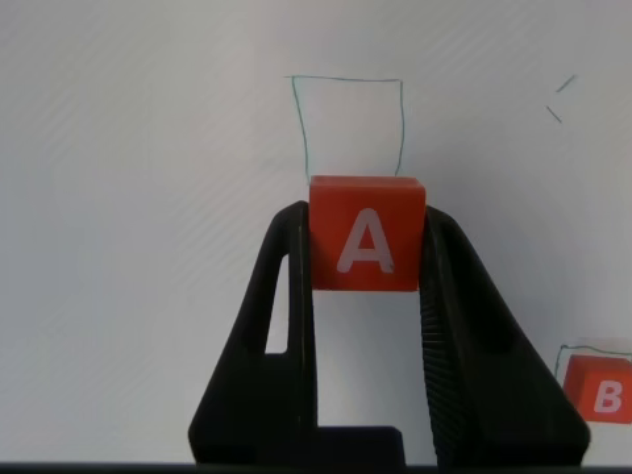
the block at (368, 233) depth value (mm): 108
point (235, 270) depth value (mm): 209
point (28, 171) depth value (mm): 200
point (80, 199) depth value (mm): 202
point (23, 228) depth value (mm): 206
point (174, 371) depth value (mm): 223
